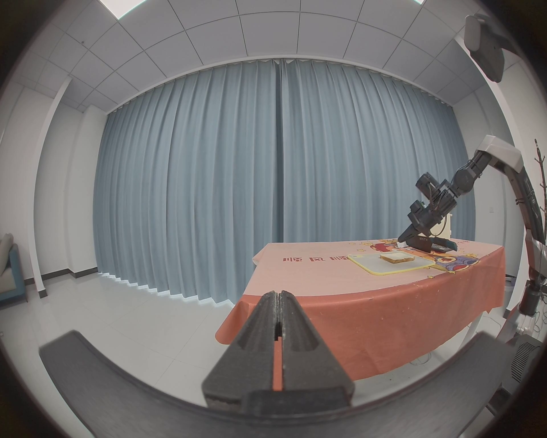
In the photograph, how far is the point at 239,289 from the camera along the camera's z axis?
54.05 inches

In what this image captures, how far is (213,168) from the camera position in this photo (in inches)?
51.80

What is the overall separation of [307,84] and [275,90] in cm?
37.8

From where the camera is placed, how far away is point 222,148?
1335 mm

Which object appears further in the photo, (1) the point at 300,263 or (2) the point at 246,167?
(2) the point at 246,167

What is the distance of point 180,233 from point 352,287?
1561 millimetres

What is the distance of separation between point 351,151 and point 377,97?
0.924 metres

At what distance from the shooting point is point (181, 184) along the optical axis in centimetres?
135.2

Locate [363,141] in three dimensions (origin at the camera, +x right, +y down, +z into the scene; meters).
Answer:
(0.912, -0.768, 1.257)

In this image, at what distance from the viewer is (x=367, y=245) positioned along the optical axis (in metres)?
0.668

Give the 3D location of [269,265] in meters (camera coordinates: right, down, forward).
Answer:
(-0.010, 0.150, 0.452)

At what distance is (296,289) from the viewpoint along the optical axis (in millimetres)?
285

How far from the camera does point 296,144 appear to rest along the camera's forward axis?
4.248ft

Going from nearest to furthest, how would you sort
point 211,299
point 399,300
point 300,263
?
point 399,300 → point 300,263 → point 211,299

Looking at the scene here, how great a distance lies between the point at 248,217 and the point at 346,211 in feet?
2.938

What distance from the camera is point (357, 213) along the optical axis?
1.287 m

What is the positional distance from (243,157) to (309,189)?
67.6cm

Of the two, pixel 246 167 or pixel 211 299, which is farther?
pixel 211 299

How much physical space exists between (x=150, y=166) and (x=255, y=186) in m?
1.290

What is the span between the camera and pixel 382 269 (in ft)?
1.113

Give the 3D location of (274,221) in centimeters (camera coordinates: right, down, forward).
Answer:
(1.2, 3.2, 130.0)

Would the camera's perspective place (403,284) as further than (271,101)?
No

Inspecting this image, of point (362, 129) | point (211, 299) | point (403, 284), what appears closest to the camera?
point (403, 284)
